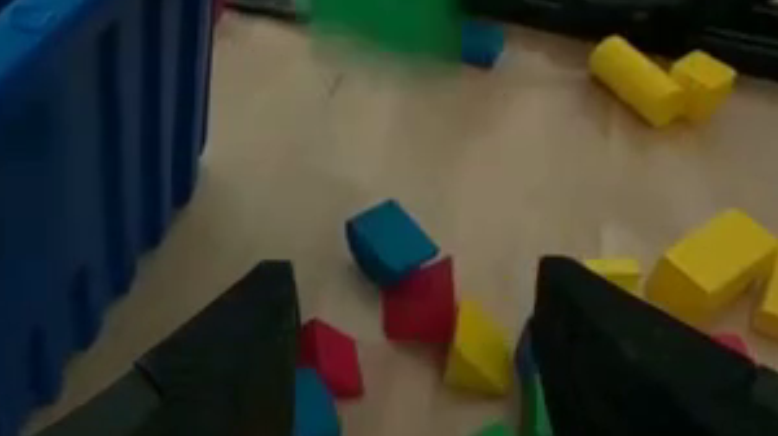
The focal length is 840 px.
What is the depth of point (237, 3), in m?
0.576
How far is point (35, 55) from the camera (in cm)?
21.4
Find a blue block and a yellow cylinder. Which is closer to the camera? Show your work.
Blue block: at (317, 432), depth ≈ 33.0 cm
Yellow cylinder: at (623, 66), depth ≈ 52.3 cm
Compare the depths: 33.0 < 52.3
Closer to the camera: blue block
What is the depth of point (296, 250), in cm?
43.0
